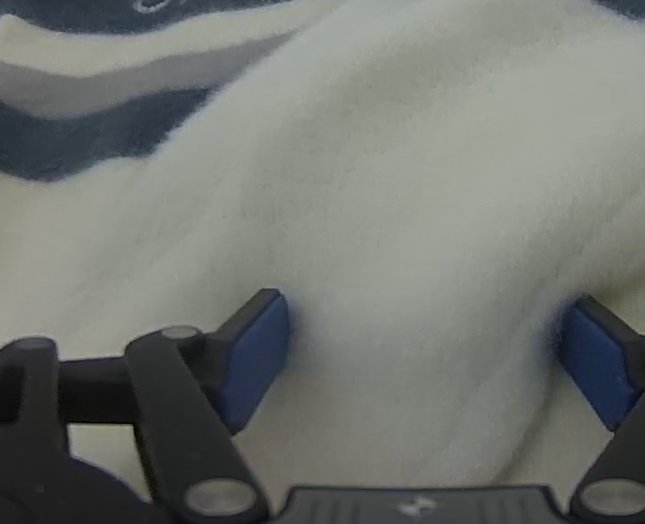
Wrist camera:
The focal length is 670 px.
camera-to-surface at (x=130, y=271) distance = 17.6 centimetres
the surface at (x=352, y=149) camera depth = 17.8 centimetres
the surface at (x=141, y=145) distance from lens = 22.9 centimetres
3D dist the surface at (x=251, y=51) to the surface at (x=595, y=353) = 18.1 centimetres
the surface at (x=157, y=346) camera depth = 9.8 centimetres
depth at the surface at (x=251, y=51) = 24.3 centimetres
